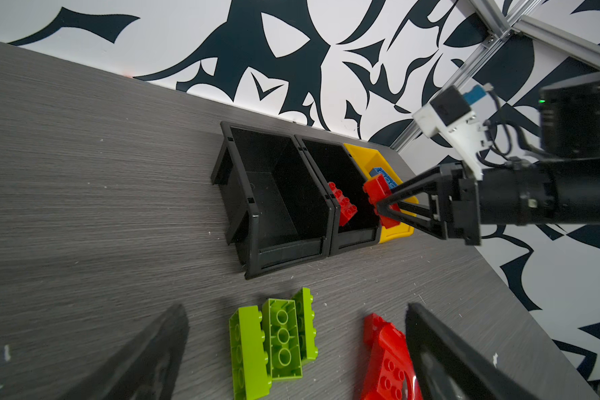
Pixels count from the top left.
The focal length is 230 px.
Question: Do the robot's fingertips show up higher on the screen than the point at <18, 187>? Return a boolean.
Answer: false

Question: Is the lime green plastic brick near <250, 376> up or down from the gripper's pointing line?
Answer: down

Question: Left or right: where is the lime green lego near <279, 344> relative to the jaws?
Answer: left

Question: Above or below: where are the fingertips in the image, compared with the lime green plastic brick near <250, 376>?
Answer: above

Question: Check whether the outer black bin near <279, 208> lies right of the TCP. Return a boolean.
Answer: false

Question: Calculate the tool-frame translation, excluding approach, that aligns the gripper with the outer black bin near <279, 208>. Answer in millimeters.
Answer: left by 18 millimeters and down by 99 millimeters

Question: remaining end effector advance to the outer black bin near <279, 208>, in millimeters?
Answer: about 247 millimeters

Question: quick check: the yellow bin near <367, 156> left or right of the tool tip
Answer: right

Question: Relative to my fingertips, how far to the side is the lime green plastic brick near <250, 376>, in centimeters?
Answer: left by 3.3 centimeters

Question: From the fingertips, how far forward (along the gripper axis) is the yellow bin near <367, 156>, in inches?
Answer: about 16.1 inches

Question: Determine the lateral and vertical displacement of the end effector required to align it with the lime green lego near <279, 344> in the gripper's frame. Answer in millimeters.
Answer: left by 11 millimeters and down by 130 millimeters

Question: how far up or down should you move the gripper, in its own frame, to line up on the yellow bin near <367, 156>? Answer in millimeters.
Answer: down by 73 millimeters

